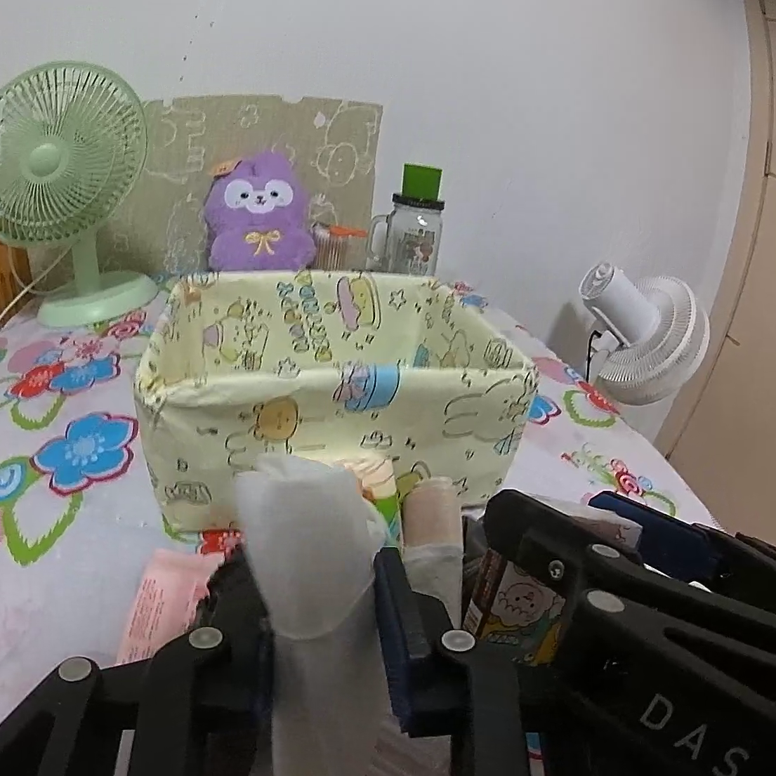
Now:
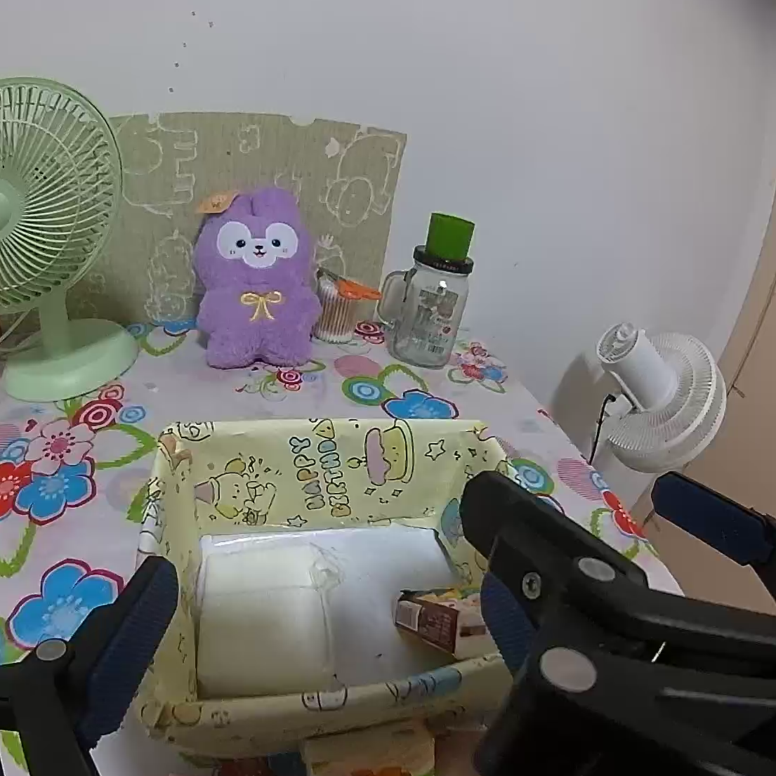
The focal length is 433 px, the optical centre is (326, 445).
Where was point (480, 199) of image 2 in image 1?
[454, 157]
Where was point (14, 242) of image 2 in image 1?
[61, 184]
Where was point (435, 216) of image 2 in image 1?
[408, 166]
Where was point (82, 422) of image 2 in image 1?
[110, 335]
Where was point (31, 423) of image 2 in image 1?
[65, 339]
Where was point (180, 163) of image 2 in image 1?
[191, 138]
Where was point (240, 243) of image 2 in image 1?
[244, 195]
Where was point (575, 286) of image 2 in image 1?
[554, 235]
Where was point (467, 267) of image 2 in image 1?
[439, 205]
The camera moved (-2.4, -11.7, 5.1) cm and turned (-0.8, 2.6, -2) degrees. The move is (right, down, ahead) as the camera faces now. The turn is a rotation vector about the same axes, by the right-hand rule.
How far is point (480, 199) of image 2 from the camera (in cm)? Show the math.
Match in image 1: (454, 157)
Lens distortion: too large to triangulate
Depth by eye ≈ 53.1 cm
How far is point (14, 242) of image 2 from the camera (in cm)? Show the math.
Match in image 1: (61, 184)
Lens distortion: too large to triangulate
Depth by eye ≈ 25.0 cm
